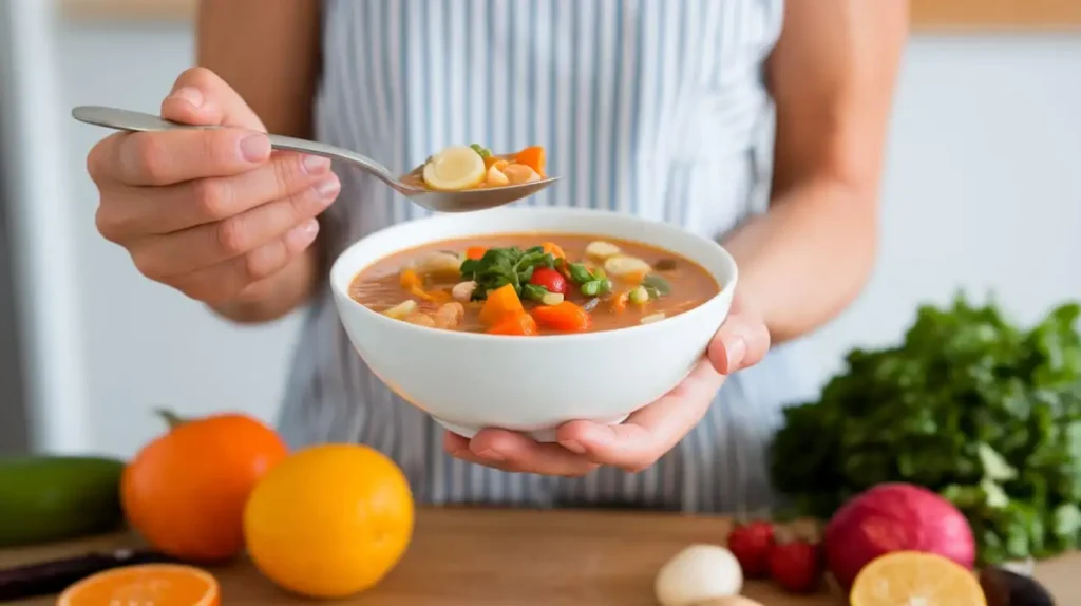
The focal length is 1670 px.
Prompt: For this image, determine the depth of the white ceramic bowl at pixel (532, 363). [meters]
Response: 0.598 m

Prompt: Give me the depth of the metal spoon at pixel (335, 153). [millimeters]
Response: 647 mm

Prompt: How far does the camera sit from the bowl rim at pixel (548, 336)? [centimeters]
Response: 59.5 cm

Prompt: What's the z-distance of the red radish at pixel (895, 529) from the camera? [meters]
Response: 0.757 m

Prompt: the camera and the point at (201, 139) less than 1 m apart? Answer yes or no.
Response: Yes

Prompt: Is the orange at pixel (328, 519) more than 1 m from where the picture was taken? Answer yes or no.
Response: No

